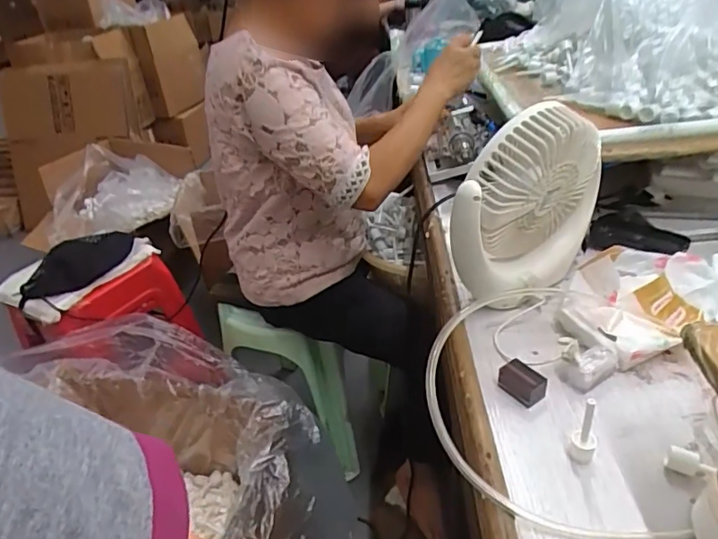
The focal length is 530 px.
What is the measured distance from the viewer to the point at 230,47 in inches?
30.32

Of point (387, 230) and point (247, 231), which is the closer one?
point (247, 231)

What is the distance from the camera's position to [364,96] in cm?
184.9

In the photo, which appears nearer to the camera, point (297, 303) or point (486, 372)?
point (486, 372)

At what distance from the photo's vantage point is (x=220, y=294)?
1.20 metres

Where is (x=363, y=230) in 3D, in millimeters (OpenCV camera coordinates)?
(10, -75, 1031)

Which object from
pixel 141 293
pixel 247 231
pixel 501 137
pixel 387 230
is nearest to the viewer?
pixel 501 137

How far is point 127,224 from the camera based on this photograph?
186.0cm

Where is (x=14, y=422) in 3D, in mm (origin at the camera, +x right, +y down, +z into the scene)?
(-135, 60, 208)

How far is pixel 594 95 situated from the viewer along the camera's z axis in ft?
2.50

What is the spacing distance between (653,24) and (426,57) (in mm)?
737

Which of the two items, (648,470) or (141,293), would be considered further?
(141,293)

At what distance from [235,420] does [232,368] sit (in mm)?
130

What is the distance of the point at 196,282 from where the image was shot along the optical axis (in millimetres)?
1541

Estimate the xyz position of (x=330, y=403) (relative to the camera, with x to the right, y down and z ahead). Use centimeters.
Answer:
(-6.2, 29.3, 116.7)

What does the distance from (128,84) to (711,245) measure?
2427 mm

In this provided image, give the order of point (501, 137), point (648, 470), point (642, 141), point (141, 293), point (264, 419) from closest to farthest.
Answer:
point (648, 470), point (501, 137), point (642, 141), point (264, 419), point (141, 293)

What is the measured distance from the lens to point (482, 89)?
98.3cm

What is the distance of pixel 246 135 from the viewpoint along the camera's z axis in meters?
0.81

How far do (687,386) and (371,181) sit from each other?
1.488ft

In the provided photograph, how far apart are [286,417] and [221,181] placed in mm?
400

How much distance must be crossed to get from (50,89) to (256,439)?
2.30 meters

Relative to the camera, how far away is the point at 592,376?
490mm
